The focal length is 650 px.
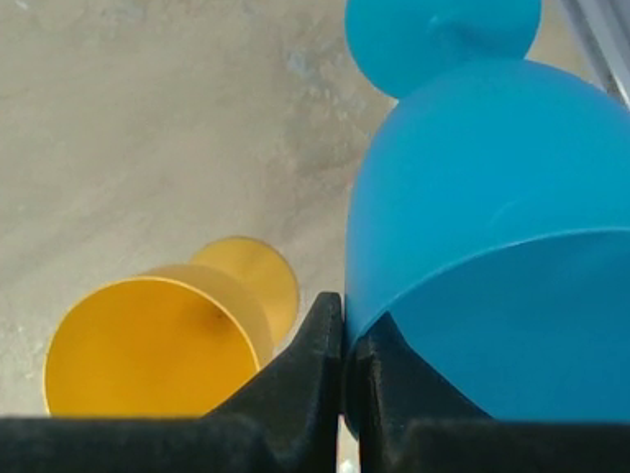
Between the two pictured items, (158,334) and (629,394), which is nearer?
(629,394)

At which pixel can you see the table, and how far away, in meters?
[17,32], 0.405 meters

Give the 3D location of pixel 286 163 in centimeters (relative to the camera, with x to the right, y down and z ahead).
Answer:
(-1.7, -4.5, 39.9)

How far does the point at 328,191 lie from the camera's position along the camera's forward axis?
39.8 centimetres

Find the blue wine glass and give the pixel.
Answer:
(542, 245)

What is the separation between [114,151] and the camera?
0.41m

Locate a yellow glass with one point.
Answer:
(156, 344)

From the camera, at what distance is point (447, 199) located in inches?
4.57

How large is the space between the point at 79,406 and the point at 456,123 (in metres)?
0.20

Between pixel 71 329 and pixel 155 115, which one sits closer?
pixel 71 329

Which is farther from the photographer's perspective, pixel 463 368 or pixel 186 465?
pixel 463 368

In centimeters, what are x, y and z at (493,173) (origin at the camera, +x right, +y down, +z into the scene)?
(3.2, -1.1, 11.5)

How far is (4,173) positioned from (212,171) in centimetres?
13.2

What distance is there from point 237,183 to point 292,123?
0.164 feet

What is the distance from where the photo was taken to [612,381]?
0.497 feet

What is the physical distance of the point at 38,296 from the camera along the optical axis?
1.374 ft

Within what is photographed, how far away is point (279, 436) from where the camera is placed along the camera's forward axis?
2.87 inches

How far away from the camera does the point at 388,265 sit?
4.57 inches

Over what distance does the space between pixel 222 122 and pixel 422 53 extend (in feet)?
0.73

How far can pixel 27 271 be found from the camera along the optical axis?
1.371ft
